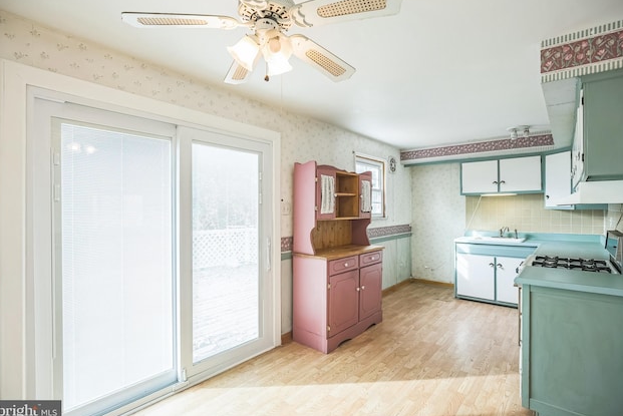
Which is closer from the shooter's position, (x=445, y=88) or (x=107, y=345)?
(x=107, y=345)

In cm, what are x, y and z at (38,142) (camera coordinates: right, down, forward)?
(-151, -36, 181)

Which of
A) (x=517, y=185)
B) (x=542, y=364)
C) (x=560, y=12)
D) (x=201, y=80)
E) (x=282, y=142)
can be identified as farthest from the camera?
(x=517, y=185)

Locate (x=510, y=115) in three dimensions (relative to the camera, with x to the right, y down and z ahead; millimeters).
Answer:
(2132, -990, 3484)

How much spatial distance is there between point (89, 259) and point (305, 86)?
1.98 meters

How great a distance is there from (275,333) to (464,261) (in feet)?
10.0

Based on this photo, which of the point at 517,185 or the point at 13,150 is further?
the point at 517,185

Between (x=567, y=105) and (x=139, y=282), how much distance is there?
3373 millimetres

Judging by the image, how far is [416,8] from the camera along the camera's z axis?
161 cm

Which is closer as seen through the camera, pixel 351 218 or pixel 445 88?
pixel 445 88

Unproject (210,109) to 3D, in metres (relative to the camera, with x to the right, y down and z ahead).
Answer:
(-0.82, -0.79, 2.63)

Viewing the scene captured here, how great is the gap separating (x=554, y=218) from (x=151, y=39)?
5185 millimetres

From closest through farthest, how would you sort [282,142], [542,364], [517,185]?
[542,364]
[282,142]
[517,185]

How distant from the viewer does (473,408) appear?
2.18 metres

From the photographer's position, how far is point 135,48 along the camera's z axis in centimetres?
204

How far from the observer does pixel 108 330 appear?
212 centimetres

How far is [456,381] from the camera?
8.29ft

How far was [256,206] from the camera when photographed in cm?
301

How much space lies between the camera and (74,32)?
186 centimetres

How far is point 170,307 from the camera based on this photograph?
2.44m

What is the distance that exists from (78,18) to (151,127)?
0.73 meters

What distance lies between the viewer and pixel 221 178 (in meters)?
2.73

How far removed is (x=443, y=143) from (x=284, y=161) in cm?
289
